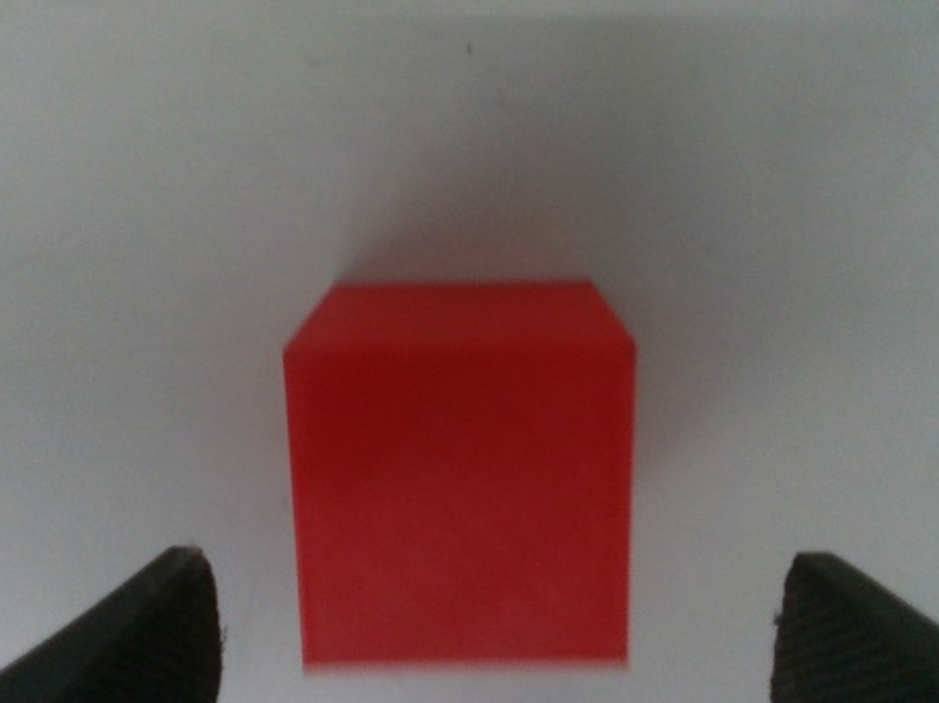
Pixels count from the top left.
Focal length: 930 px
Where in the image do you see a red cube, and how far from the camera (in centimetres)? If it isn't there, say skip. (463, 473), 14 cm
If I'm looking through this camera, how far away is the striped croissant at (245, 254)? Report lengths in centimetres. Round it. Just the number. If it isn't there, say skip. skip
